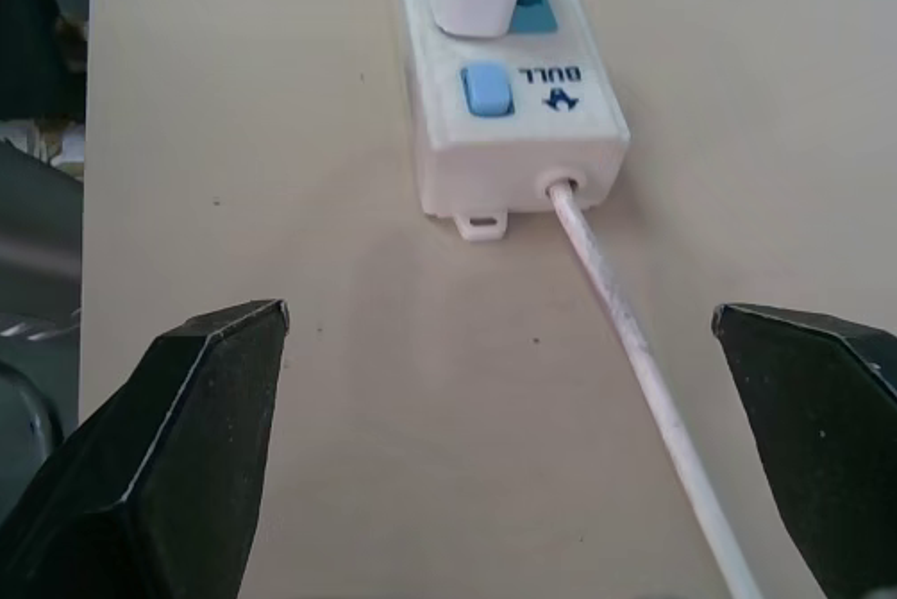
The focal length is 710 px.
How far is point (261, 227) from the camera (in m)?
0.21
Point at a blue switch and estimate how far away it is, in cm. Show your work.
Position in the image: (488, 95)
Edges: (463, 89), (510, 89)
Apparent size = 510 - 463 = 47 px
Real size: about 1.2 cm
Distance = focal length * real size / apparent size = 710 * 1.2 / 47 = 18.1 cm
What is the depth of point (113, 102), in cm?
23.5
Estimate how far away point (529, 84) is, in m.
0.20
